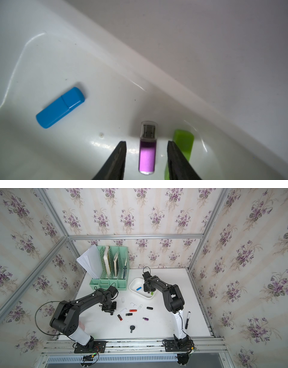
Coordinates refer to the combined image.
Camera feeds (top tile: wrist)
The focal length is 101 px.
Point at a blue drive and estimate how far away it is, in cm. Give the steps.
Pixel: (60, 107)
Endpoints: (39, 123), (81, 92)
Span in pixels = sqrt((81 - 39)^2 + (123 - 92)^2) = 52 px
Physical span: about 5.3 cm
Depth = focal length * physical span / span in pixels = 101 * 5.3 / 52 = 10.3 cm
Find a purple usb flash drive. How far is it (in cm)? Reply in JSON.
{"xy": [147, 155], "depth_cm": 10.2}
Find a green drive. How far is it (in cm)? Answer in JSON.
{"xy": [183, 143], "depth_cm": 10.1}
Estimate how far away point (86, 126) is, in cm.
11.0
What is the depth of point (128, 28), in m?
0.097
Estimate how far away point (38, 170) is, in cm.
12.0
